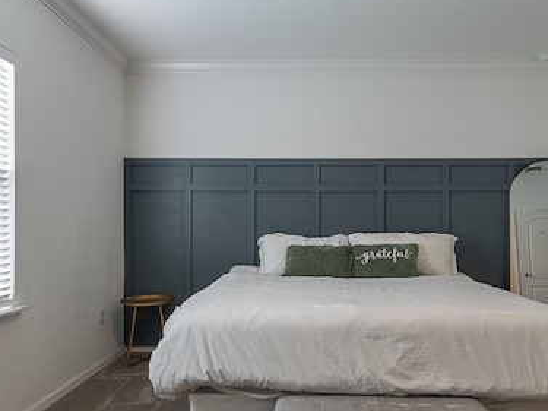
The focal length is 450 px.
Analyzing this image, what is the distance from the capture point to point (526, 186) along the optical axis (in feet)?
12.8

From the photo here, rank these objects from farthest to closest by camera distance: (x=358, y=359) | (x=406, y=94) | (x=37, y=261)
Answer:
(x=406, y=94)
(x=37, y=261)
(x=358, y=359)

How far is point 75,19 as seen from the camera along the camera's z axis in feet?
10.5

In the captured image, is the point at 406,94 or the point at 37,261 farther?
the point at 406,94

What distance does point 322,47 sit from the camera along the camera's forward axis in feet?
12.3

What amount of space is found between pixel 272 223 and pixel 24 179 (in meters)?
2.03

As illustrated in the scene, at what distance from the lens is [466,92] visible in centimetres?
404

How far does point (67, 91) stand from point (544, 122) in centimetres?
391

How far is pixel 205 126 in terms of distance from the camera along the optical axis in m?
4.13

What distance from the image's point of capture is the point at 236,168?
409 cm

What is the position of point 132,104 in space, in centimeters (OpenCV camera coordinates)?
(-128, -91, 419)

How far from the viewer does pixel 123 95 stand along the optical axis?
4.14 meters

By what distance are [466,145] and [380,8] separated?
5.31 feet

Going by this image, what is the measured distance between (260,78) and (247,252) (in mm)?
1573

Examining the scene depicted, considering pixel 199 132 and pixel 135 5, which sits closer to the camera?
pixel 135 5

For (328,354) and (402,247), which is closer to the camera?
(328,354)

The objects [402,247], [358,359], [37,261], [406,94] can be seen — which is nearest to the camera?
[358,359]

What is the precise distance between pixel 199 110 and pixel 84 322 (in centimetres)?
203

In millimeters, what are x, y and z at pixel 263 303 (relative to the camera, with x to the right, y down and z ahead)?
(-46, 476, 2173)

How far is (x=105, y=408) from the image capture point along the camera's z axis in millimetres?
2745

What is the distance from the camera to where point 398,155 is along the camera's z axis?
4.04m

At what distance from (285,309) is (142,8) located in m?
2.30

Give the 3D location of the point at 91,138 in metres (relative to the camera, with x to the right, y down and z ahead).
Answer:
(-1.37, -0.50, 3.48)
